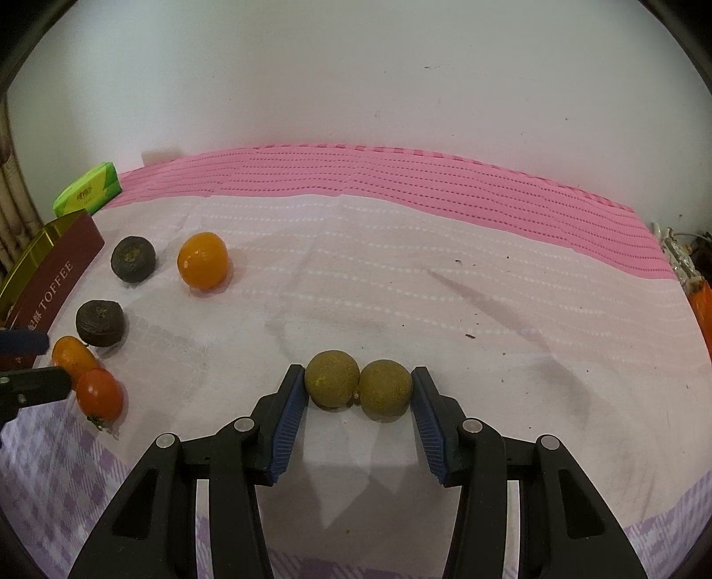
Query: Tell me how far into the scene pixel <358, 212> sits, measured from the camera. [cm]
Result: 21.4 cm.
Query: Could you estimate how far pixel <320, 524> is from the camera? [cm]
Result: 8.3 cm.
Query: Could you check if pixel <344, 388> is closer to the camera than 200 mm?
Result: Yes.
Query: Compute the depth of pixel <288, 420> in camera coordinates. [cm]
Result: 8.8 cm.
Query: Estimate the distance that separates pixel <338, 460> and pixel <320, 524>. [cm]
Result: 3.0 cm.
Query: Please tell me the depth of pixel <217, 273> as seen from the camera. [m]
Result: 0.154 m.
